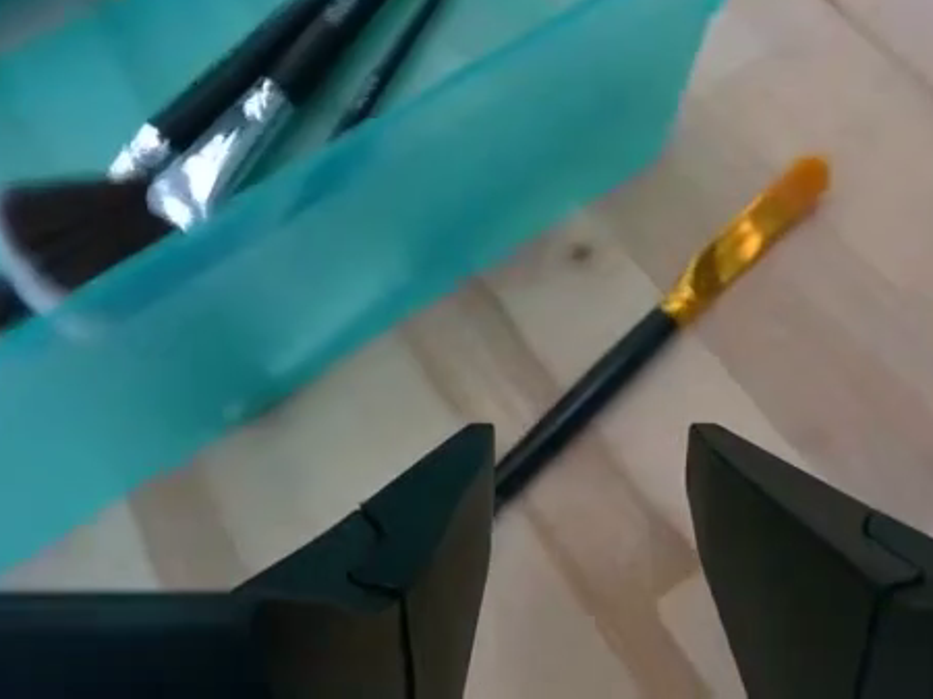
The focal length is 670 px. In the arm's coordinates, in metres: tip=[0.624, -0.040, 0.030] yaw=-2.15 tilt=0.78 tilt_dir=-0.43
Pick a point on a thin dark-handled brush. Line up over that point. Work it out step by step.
Thin dark-handled brush: at (596, 386)
Going straight down, the gripper lands at: (608, 492)
Error right in the image ≈ -0.002 m
Error up in the image ≈ 0.023 m
Image right, in the arm's axes = (cos(yaw), sin(yaw)) = (cos(-2.15), sin(-2.15)) = (-0.547, -0.837)
Image up, in the arm's axes = (-sin(yaw), cos(yaw)) = (0.837, -0.547)
Move = error right * image right + error up * image up = -0.002 * (-0.547, -0.837) + 0.023 * (0.837, -0.547) = (0.020, -0.011) m
Goal = tip + move = (0.624, -0.040) + (0.020, -0.011) = (0.644, -0.051) m
Length of the move = sqrt(0.020^2 + (-0.011)^2) = 0.023 m
Lined up to begin with (within 0.02 m)? 0.023 >= 0.02, so no
